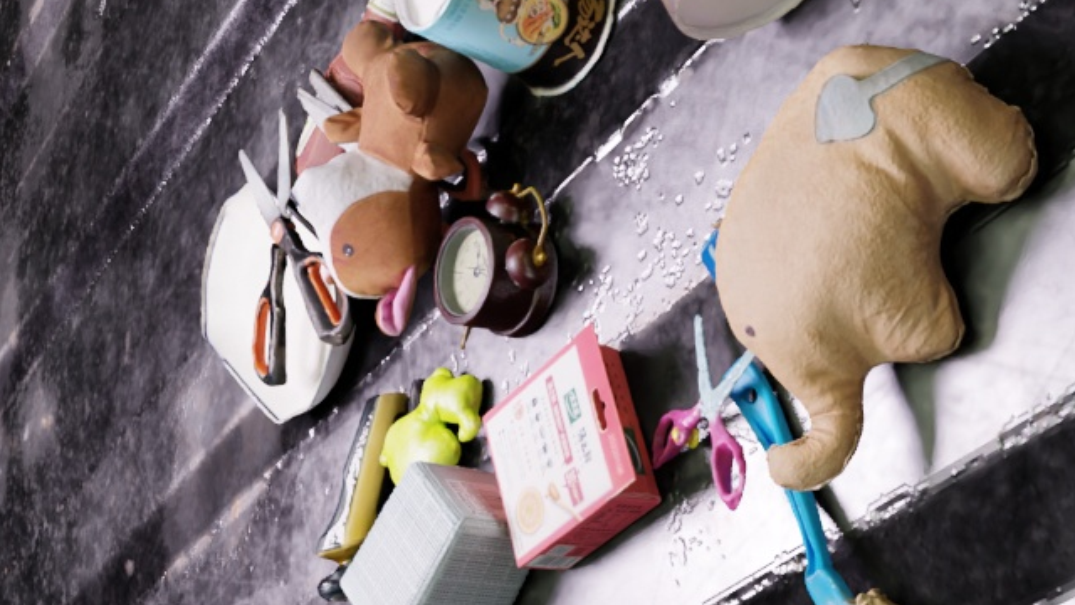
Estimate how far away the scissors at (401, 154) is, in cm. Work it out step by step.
Edges: (388, 42), (388, 295)
Real size parallel to the image plane ≈ 19.2 cm
Apparent size = 295 − 42 = 253 px
Focal length ≈ 1540 px
Distance from the camera = focal length × real size ÷ apparent size = 1540 × 19.2 ÷ 253 = 116.9 cm
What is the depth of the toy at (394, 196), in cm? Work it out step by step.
Edges: (394, 24), (394, 337)
Real size parallel to the image plane ≈ 22.3 cm
Apparent size = 337 − 24 = 313 px
Distance from the camera = focal length × real size ÷ apparent size = 1540 × 22.3 ÷ 313 = 109.7 cm
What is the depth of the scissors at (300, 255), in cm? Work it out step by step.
Edges: (284, 111), (267, 383)
Real size parallel to the image plane ≈ 22.2 cm
Apparent size = √((284 − 267)² + (383 − 111)²) = 273 px
Distance from the camera = focal length × real size ÷ apparent size = 1540 × 22.2 ÷ 273 = 125.2 cm
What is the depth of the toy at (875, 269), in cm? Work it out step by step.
Edges: (960, 62), (776, 484)
Real size parallel to the image plane ≈ 23.6 cm
Apparent size = √((960 − 776)² + (484 − 62)²) = 460 px
Distance from the camera = focal length × real size ÷ apparent size = 1540 × 23.6 ÷ 460 = 79.0 cm
